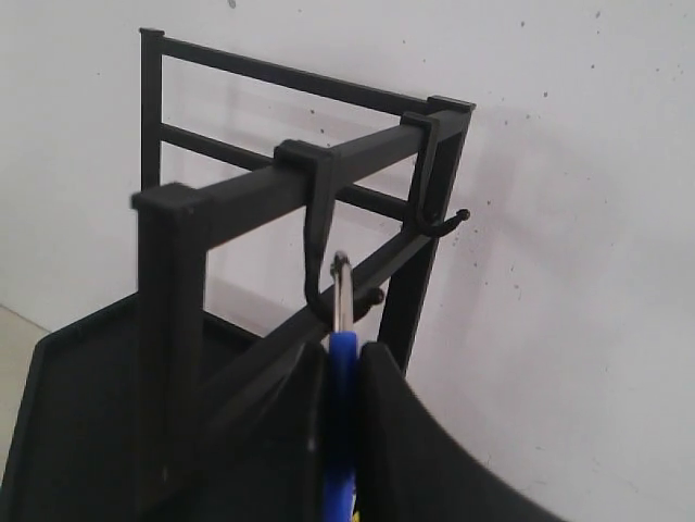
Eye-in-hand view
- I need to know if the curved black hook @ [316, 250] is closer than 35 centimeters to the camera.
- yes
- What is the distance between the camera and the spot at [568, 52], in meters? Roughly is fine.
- About 0.31 meters.
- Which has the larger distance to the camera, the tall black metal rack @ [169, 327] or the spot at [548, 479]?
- The spot at [548, 479] is the farther one.
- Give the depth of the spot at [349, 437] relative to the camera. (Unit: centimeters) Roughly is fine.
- Depth: 10 centimeters.
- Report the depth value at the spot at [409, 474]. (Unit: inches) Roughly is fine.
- Roughly 3 inches from the viewpoint.
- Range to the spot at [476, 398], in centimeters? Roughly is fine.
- Depth: 41 centimeters.
